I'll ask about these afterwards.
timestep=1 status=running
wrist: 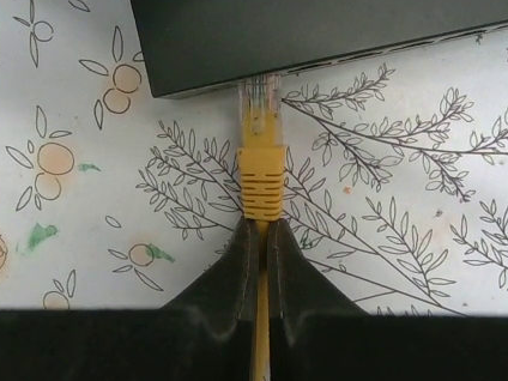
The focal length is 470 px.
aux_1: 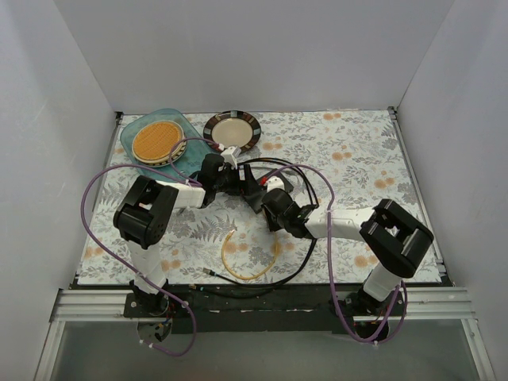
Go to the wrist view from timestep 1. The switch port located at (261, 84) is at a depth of 13.2 centimeters.
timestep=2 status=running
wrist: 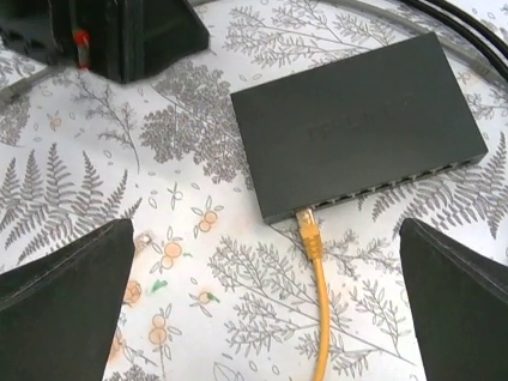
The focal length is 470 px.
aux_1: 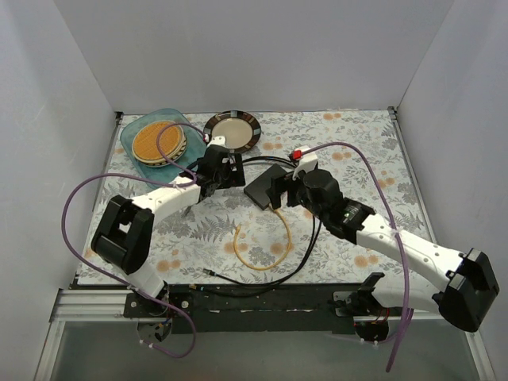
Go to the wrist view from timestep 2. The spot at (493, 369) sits 8.6 centimeters from the camera.
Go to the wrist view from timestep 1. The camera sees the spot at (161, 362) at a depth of 3.4 centimeters.
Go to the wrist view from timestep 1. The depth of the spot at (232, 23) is 11.9 centimeters.
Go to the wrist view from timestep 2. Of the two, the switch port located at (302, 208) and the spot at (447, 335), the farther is the switch port located at (302, 208).
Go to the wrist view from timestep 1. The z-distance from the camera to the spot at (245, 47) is 12.0 centimeters.
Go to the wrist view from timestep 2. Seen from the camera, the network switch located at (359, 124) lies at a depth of 32.8 centimeters.
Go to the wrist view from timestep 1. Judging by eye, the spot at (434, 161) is 14.5 centimeters from the camera.
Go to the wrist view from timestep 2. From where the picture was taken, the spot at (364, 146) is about 32.3 centimeters away.
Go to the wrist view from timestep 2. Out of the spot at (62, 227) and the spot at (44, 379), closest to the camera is the spot at (44, 379).
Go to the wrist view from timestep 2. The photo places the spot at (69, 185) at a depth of 38.4 centimeters.
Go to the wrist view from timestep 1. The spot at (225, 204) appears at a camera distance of 15.5 centimeters.
